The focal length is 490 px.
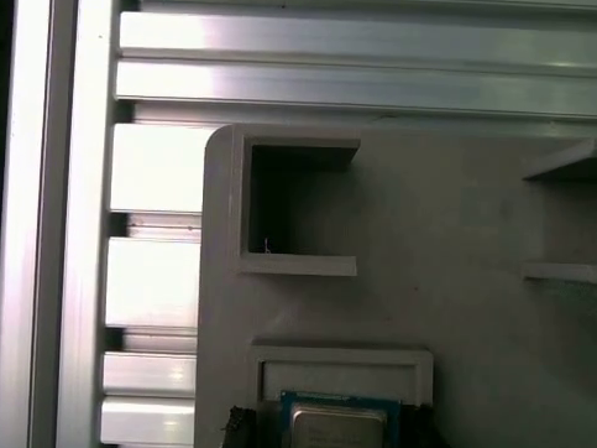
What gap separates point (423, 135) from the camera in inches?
6.52

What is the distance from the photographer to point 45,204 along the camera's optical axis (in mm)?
171

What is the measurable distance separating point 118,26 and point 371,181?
4.17 inches

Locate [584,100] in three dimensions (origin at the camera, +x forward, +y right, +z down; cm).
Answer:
(17.4, 10.3, -4.4)

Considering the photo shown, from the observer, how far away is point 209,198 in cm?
16.6

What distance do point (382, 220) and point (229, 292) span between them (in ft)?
0.18

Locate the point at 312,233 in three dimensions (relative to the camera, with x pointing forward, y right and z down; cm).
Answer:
(16.4, 0.5, 0.3)

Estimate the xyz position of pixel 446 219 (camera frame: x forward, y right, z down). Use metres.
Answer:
(0.164, 0.050, -0.001)

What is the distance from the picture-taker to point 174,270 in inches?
6.69

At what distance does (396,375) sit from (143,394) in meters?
0.09

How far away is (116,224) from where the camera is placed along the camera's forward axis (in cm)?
17.4

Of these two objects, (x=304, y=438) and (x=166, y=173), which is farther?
(x=166, y=173)

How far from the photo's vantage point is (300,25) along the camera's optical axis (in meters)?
0.17

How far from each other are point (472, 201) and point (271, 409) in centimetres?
9.5

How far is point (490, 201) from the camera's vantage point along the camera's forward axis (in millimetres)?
164

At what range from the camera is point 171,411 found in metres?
0.17

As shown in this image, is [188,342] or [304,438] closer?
[304,438]

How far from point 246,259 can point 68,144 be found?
0.309 feet

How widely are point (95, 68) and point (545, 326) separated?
0.588 ft

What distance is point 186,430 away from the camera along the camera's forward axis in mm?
168
